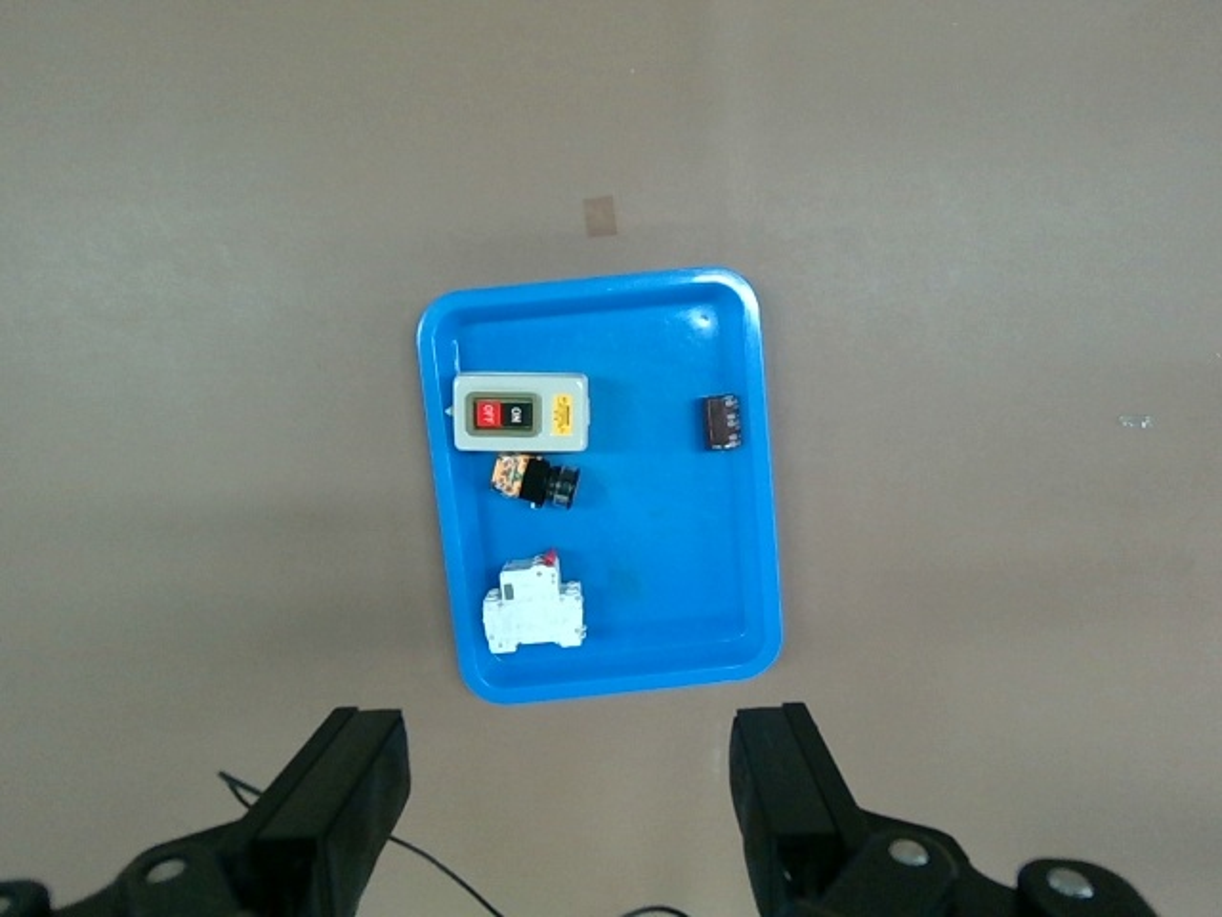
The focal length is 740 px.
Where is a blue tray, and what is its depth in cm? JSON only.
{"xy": [669, 530], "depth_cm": 61.5}
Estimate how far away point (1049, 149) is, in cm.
58.3
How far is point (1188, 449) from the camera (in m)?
0.618
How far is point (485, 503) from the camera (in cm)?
60.8
